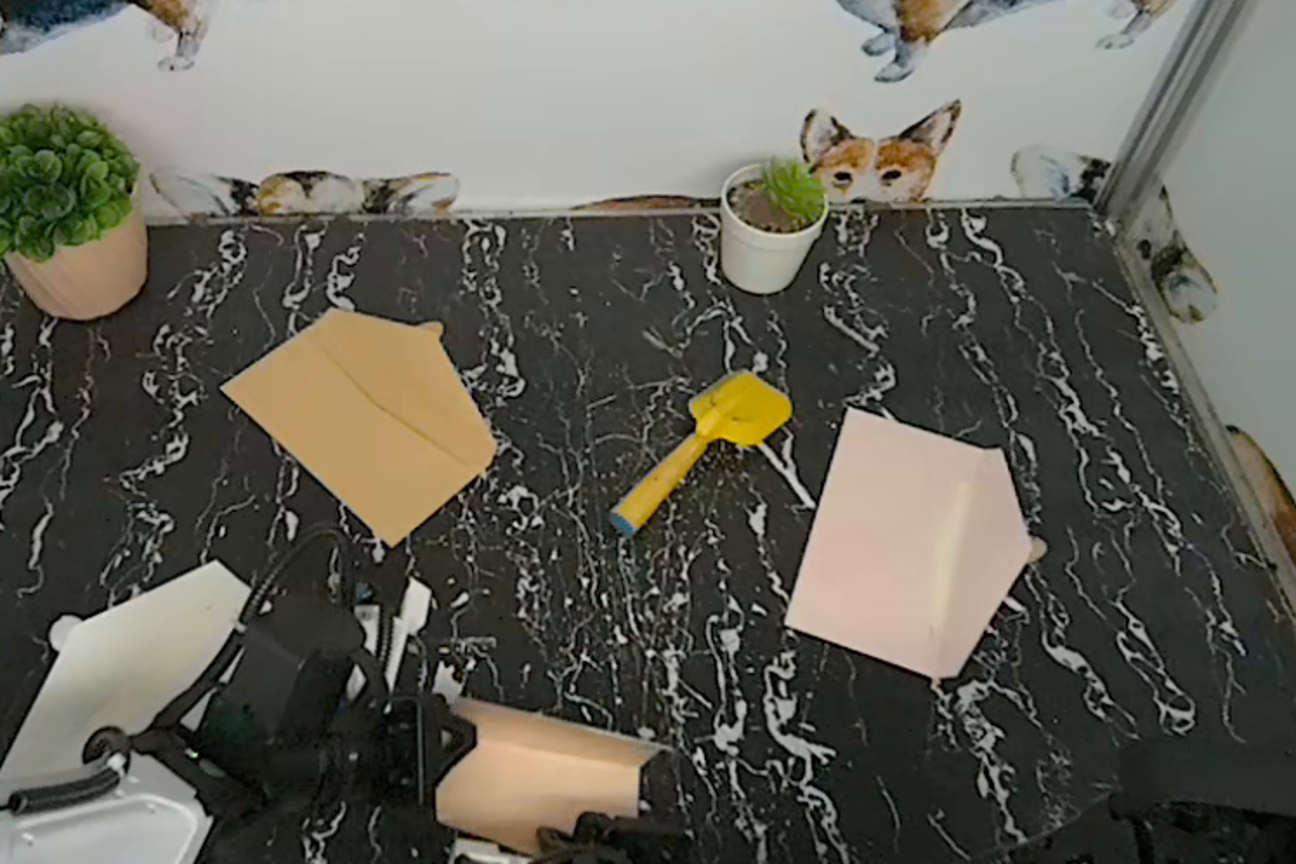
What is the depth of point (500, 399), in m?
1.106
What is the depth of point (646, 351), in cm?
114.4
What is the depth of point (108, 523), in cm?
103.6
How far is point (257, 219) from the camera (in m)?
1.266
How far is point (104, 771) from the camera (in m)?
0.594
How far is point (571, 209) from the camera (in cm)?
127.8
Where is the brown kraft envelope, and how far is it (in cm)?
(380, 408), 109.1 cm
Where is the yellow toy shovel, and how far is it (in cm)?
(743, 410), 108.9 cm
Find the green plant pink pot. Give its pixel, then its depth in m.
(49, 196), 1.038 m
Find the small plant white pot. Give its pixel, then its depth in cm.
(772, 205), 112.5 cm
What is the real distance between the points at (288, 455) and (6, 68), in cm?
42.8
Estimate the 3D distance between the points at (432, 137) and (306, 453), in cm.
34.4
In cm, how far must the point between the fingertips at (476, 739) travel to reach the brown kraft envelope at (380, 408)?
31.1
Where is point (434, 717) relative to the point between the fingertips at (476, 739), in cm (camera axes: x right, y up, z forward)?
-2.7, 4.2, -9.0
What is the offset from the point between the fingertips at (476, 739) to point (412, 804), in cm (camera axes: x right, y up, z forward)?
-4.0, -0.6, -10.3
